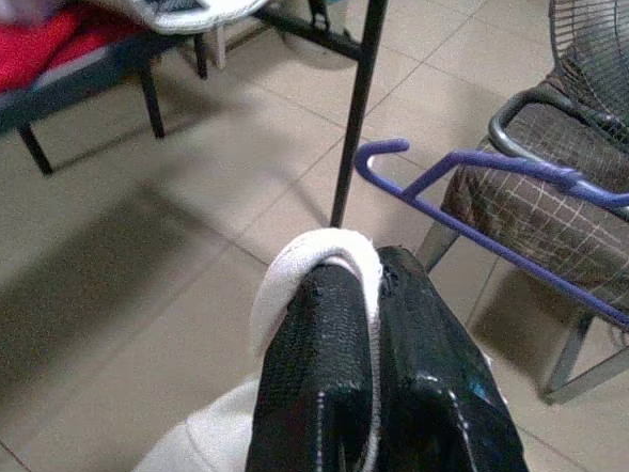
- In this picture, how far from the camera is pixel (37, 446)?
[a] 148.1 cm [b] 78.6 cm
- b
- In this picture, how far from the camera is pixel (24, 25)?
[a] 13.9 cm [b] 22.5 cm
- b
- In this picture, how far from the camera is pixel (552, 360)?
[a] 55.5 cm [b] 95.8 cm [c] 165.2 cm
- b
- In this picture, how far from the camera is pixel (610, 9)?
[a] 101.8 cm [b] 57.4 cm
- b
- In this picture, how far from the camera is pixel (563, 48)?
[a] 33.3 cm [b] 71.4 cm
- b
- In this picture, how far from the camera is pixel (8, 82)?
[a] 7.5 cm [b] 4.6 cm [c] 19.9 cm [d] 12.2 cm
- c
